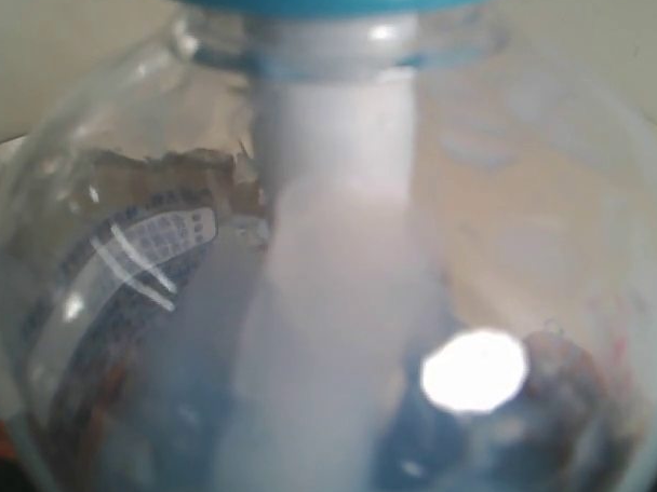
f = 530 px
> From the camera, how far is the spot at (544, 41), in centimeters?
46.7 cm
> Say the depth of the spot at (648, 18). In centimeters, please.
39.9 cm
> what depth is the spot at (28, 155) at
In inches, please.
12.8 in
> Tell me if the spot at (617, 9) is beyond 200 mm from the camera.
yes
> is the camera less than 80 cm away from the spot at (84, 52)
yes
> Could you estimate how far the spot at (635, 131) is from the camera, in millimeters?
404 mm
